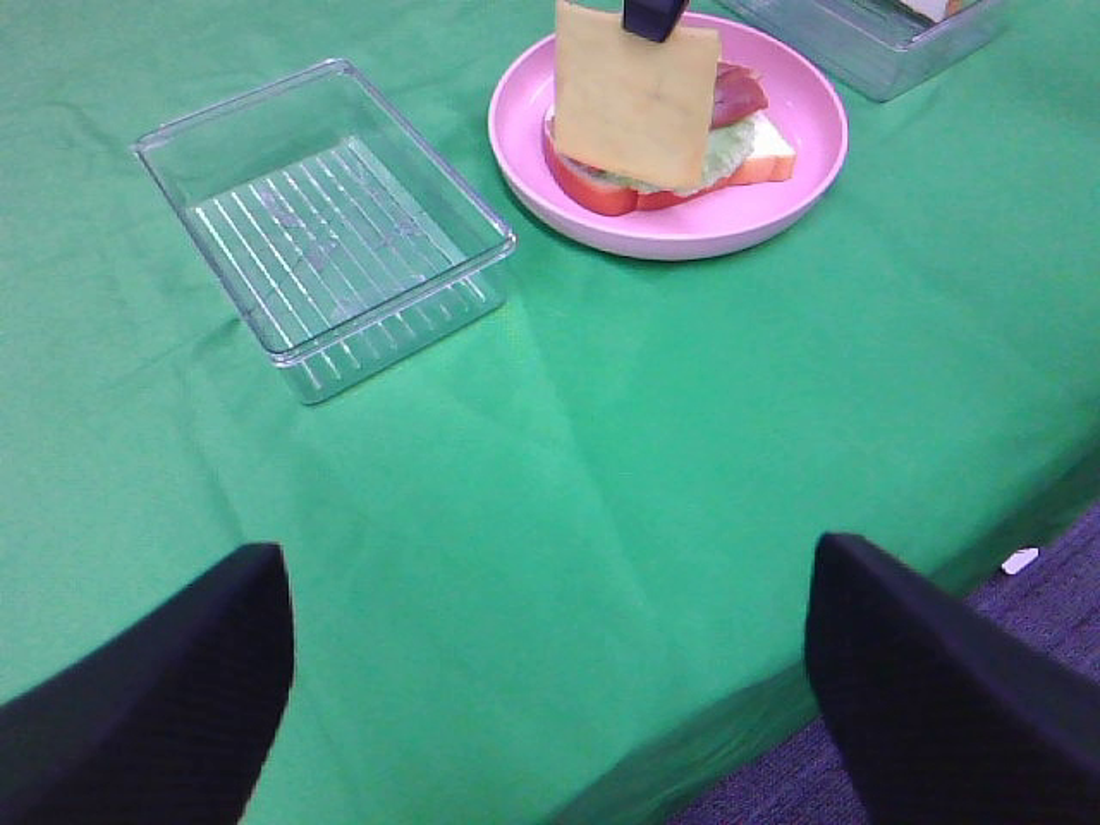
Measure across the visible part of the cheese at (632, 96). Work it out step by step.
Real span ~ 8.5 cm
Opposite edges: (555, 85), (713, 109)
Apparent span = sqrt((713 - 555)**2 + (109 - 85)**2) = 160 px
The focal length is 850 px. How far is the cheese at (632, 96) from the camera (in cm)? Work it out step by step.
Distance = focal length * real span / apparent span = 850 * 8.5 / 160 = 45.2 cm
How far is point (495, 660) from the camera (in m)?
0.349
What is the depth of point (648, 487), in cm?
39.5
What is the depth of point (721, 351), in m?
0.440
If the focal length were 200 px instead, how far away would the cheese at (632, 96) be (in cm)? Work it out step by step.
Distance = focal length * real span / apparent span = 200 * 8.5 / 160 = 10.6 cm
